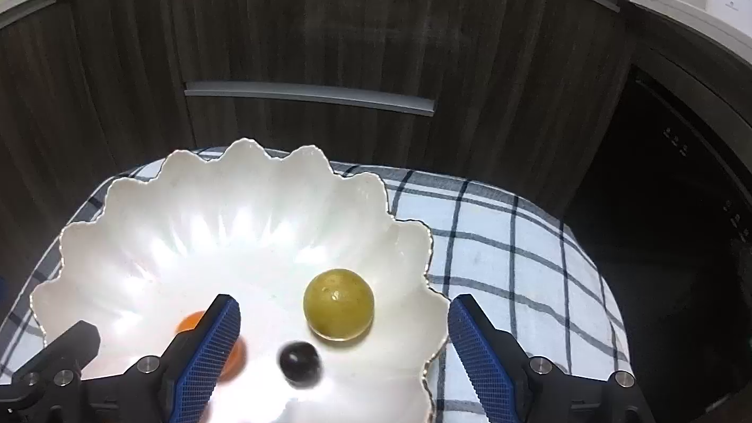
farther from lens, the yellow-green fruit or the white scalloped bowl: The white scalloped bowl.
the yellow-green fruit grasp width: 0.04 meters.
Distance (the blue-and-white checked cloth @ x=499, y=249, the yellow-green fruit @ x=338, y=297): 0.18 meters.
